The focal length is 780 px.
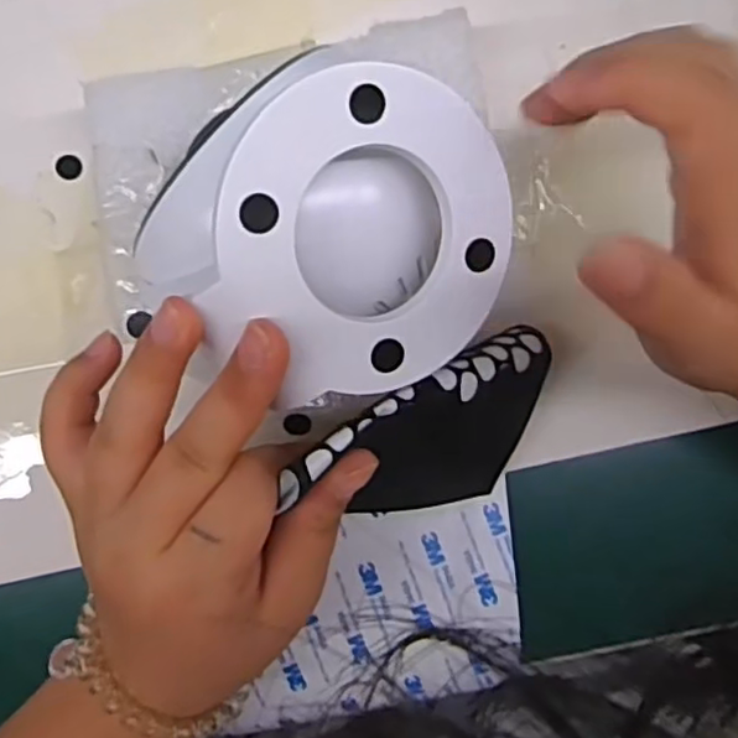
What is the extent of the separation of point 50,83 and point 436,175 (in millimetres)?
203

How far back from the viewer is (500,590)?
0.313 m

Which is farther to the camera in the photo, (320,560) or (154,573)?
(320,560)

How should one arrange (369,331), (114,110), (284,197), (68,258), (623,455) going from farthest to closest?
(623,455), (68,258), (114,110), (369,331), (284,197)

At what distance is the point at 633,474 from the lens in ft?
1.191

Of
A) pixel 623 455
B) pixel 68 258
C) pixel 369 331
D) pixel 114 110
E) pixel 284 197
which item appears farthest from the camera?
pixel 623 455

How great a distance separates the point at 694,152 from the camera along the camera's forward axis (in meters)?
0.198

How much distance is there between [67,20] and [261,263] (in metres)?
0.206

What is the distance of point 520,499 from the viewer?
386mm

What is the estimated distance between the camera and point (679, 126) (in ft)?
0.642

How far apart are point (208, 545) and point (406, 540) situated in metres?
0.121

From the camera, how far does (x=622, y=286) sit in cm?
19.1

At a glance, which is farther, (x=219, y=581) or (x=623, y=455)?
(x=623, y=455)

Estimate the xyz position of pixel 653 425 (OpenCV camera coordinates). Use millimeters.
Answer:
(116, 23, 319)

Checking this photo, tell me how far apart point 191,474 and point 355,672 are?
0.145 m

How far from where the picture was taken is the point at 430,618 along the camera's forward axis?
12.18 inches

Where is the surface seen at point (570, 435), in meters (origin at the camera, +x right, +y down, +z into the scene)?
(0.083, 0.027, 0.321)

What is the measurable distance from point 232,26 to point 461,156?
16.1cm

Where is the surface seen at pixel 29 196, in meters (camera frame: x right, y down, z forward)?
(-0.139, -0.071, 0.319)

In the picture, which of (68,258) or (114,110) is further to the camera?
(68,258)

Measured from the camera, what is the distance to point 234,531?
0.210 meters

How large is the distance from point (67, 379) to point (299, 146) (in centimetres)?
9.9

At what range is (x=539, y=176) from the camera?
1.059ft
